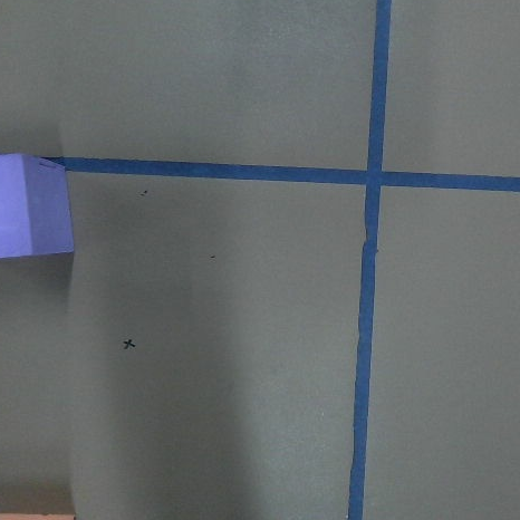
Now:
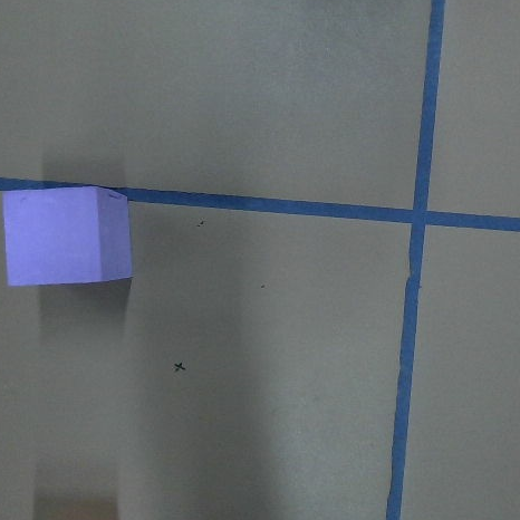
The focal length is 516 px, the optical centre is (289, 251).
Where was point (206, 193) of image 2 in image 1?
[149, 160]
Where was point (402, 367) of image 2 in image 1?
[361, 335]
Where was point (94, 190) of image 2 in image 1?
[20, 157]
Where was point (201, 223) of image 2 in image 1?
[145, 192]
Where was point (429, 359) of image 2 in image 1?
[388, 326]
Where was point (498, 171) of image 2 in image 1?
[454, 127]
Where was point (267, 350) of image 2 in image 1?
[220, 323]
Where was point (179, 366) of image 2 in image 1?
[128, 343]
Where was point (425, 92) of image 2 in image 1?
[376, 45]
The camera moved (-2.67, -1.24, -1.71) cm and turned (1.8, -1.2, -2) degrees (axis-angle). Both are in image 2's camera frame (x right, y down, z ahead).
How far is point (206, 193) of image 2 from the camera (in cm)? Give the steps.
Match in image 1: (149, 160)
Lens distortion: small
With the camera's turn undone = (149, 160) rotated by (-1.8, 1.2, 2) degrees = (164, 172)
Shift in x = 164 - 206 = -42 px
Pixels from centre = 164 - 289 = -125 px
Depth = (focal length · move right - pixels from centre · move ahead) / shift = (516 · (-2.67) - (-125) · (-1.71)) / (-42) = (-1377.72 - 213.75) / (-42) = -1591.47 / (-42) = 37.9 cm
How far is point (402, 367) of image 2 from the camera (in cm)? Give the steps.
Match in image 1: (361, 335)
Lens distortion: small
With the camera's turn undone = (361, 335) rotated by (-1.8, 1.2, 2) degrees = (369, 355)
Shift in x = 369 - 402 = -33 px
Pixels from centre = 369 - 289 = 80 px
Depth = (focal length · move right - pixels from centre · move ahead) / shift = (516 · (-2.67) - 80 · (-1.71)) / (-33) = (-1377.72 - (-136.8)) / (-33) = -1240.92 / (-33) = 37.6 cm
